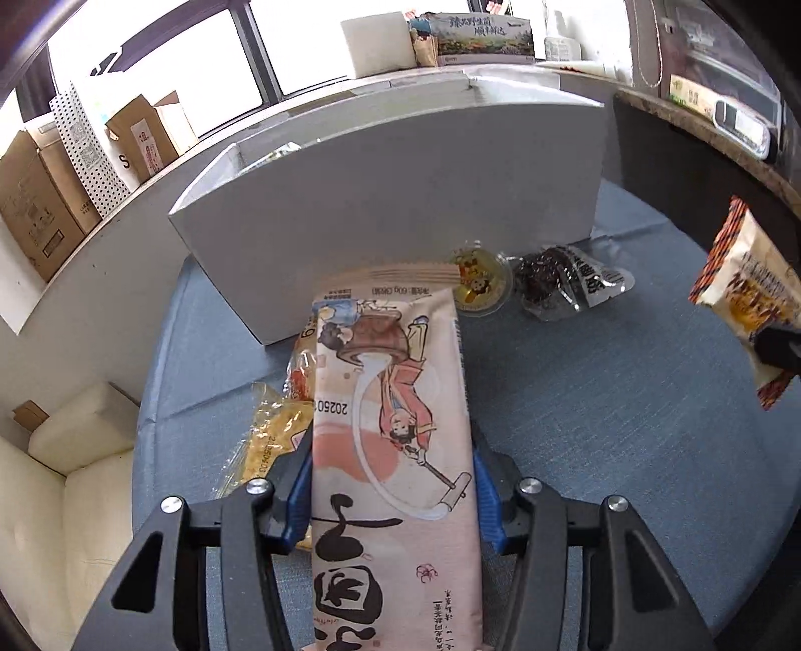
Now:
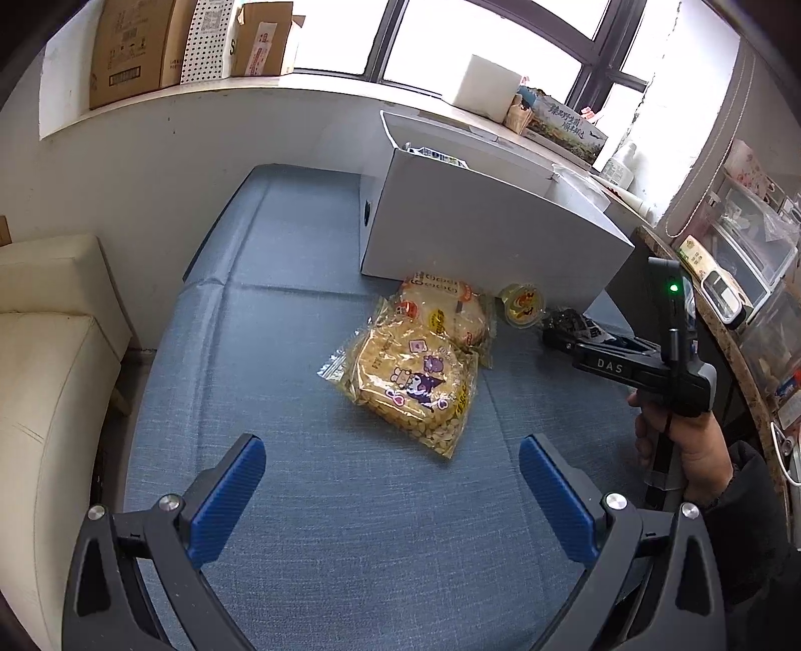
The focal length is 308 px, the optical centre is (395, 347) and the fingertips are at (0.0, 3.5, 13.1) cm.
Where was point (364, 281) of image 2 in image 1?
[271, 353]
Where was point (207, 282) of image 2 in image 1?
[143, 425]
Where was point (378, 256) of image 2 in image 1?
[259, 318]
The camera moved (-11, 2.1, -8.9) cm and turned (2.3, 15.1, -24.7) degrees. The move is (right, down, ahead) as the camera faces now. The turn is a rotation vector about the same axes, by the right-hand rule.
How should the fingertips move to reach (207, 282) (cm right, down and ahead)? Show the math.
In image 1: (143, 425)
Lens distortion: too large to triangulate
Estimated depth ≈ 21.8 cm
Right of the camera ≈ -15.7 cm
Down from the camera ≈ -5.4 cm
Offset = (right, down, depth) - fingertips = (-15.7, -5.4, 21.8) - (0.0, 3.5, 13.1) = (-15.7, -8.9, 8.7) cm
Is that point where the fingertips would close? no
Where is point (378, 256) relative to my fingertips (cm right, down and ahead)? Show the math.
In image 1: (259, 318)
Lens distortion: small
With the camera's turn undone = (259, 318) rotated by (-2.3, -15.1, 24.7) degrees = (179, 245)
Parallax in x = 179 - 378 = -199 px
Pixels from centre = 179 - 395 = -216 px
Depth = (focal length × move right - pixels from centre × move ahead) / parallax = (308 × (-11) - (-216) × (-8.9)) / (-199) = (-3388 - 1922.4) / (-199) = -5310.4 / (-199) = 26.7 cm
Right of the camera ≈ -1.6 cm
Down from the camera ≈ -8.1 cm
Offset = (right, down, depth) - fingertips = (-1.6, -8.1, 26.7) - (0.0, 3.5, 13.1) = (-1.6, -11.6, 13.6) cm
Is that point where the fingertips would close? no
